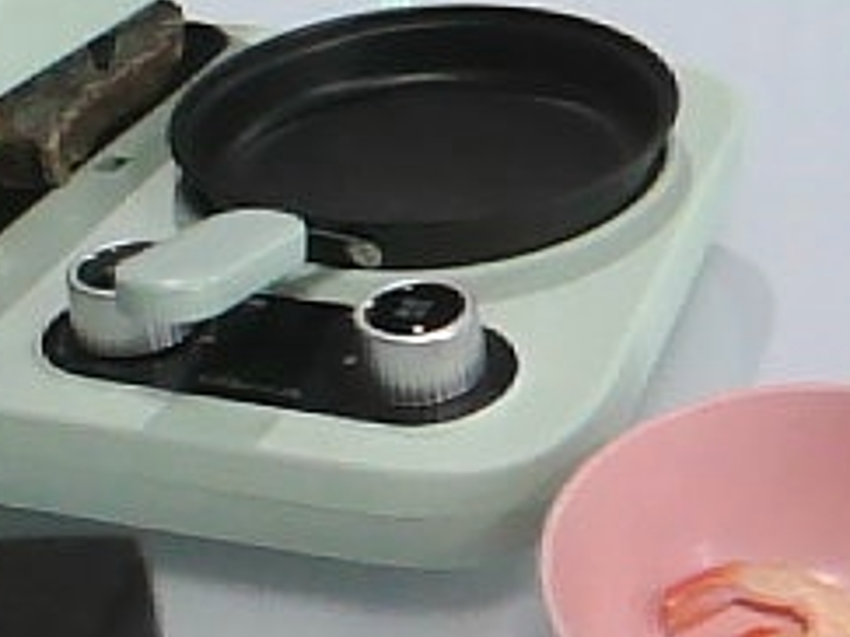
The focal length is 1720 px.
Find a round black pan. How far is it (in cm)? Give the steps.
Pixel: (435, 134)
Endpoints: (173, 136), (666, 136)
Apparent size = 666 - 173 = 493 px
Physical size ≈ 15.7 cm
Distance from the camera = focal length * physical size / apparent size = 1720 * 15.7 / 493 = 54.8 cm
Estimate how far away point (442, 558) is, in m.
0.431
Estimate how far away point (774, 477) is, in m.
0.433
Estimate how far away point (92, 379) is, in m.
0.452
